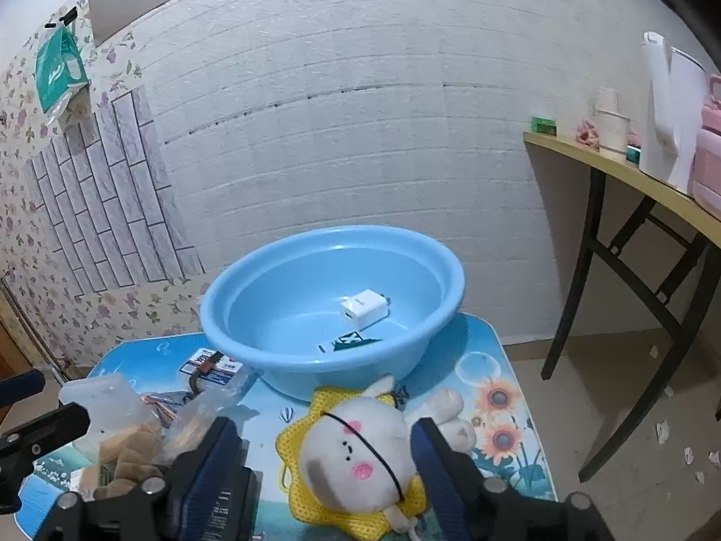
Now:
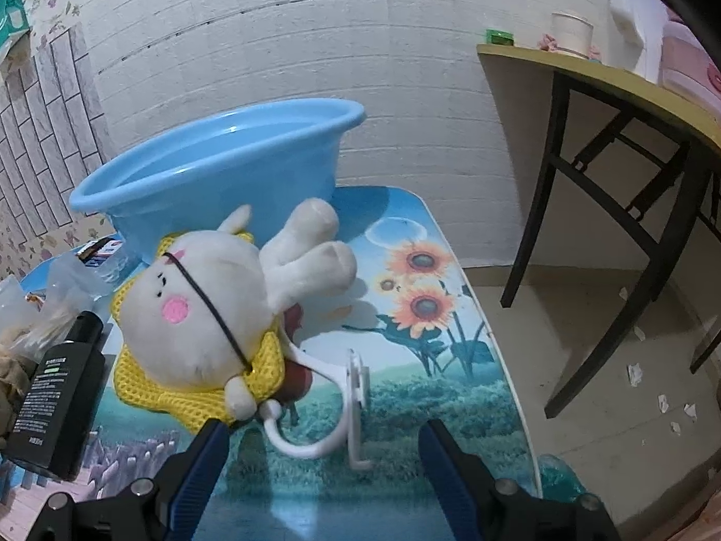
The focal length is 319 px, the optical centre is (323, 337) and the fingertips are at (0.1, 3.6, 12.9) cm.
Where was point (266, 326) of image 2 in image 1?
[414, 472]
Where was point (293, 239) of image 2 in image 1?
[435, 416]
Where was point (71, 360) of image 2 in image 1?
[233, 482]
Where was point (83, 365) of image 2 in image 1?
[245, 486]
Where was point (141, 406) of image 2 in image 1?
[311, 522]
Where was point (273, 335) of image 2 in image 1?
[418, 478]
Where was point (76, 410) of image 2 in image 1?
[243, 522]
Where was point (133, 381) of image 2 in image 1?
[305, 506]
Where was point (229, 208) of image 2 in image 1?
[371, 374]
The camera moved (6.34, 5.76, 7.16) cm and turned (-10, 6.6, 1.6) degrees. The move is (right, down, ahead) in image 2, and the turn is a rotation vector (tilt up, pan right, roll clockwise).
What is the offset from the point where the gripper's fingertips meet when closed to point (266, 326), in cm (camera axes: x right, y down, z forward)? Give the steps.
In image 1: (414, 472)
Lens distortion: too large to triangulate
Depth by eye ~ 13.5 cm
Right of the camera = (x - centre x) * depth / focal length = (266 - 323) * 13.5 / 319 = -2.4 cm
Down from the camera = (y - centre y) * depth / focal length = (326 - 337) * 13.5 / 319 = -0.5 cm
Offset = (right, down, depth) - fingertips = (-2.4, -0.5, 13.5) - (0.1, 3.6, 12.9) = (-2.5, -4.1, 0.6) cm
Is that point where the fingertips would close? no
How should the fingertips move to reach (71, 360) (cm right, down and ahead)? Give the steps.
In image 1: (233, 482)
Lens distortion: too large to triangulate
Depth by eye ~ 15.1 cm
Right of the camera ~ -15.5 cm
Down from the camera ~ 1.4 cm
Offset = (right, down, depth) - fingertips = (-15.5, 1.4, 15.1) - (0.1, 3.6, 12.9) = (-15.6, -2.2, 2.2) cm
Is that point where the fingertips would close? no
